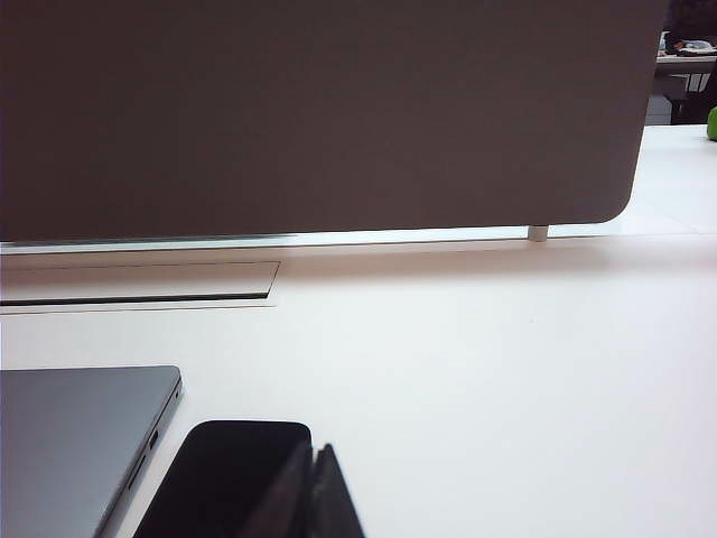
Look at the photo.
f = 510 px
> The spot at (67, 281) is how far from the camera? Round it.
57 cm, roughly.
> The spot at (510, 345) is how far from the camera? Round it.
43 cm, roughly.
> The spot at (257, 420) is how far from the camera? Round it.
34 cm, roughly.
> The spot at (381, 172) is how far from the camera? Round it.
59 cm, roughly.
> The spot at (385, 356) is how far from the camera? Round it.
42 cm, roughly.
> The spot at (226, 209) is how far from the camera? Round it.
61 cm, roughly.
